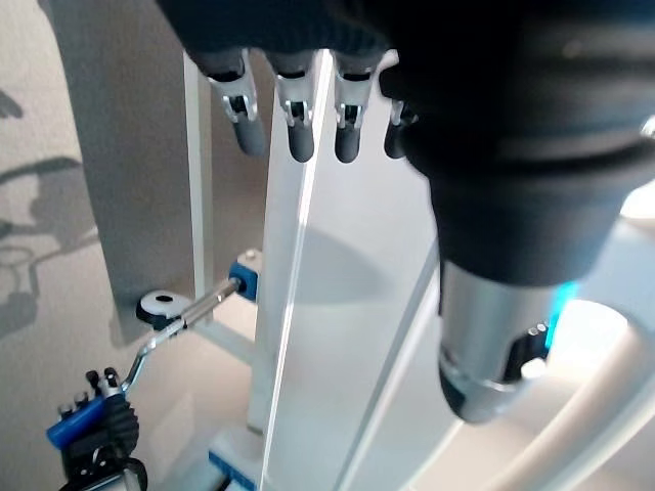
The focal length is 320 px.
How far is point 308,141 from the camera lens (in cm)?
18.6

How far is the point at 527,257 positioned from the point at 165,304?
0.84m

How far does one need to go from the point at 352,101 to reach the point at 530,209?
0.430 feet

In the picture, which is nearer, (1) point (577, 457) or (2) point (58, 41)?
(1) point (577, 457)

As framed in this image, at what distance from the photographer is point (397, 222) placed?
24.7cm

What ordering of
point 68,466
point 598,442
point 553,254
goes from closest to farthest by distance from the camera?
point 553,254, point 598,442, point 68,466

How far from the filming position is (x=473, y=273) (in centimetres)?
6.9

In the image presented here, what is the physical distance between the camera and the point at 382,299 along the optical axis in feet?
0.92

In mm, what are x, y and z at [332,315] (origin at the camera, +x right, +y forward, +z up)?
(-2, 319, -52)

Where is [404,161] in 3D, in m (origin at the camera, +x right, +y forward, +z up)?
(0.050, 0.229, 0.073)

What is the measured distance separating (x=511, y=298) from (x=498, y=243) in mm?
14

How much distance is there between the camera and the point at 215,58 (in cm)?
9.0

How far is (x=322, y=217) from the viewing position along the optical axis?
0.28 metres

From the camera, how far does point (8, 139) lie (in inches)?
18.79

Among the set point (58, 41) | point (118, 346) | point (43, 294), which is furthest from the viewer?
point (118, 346)

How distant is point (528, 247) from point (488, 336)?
1.05 inches

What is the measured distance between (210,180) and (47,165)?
0.26 meters

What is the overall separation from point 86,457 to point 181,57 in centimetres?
69.2

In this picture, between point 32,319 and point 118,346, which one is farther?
point 118,346

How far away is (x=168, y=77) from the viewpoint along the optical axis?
2.058 ft

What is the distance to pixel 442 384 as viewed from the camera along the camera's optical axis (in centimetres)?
10.1

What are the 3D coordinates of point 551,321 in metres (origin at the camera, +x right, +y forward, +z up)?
(0.048, 0.071, -0.013)

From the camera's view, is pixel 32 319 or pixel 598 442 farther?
pixel 32 319
